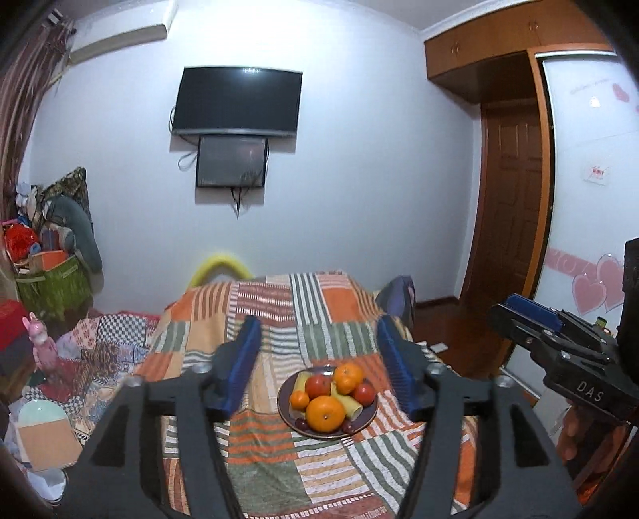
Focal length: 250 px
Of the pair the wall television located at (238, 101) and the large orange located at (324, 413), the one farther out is the wall television.
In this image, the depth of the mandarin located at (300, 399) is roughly 36.3 cm.
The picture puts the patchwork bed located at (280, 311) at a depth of 71.1 cm.
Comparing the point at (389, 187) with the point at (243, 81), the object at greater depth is the point at (389, 187).
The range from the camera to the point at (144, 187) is 111.8 cm.
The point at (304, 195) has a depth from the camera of 146.3 cm.
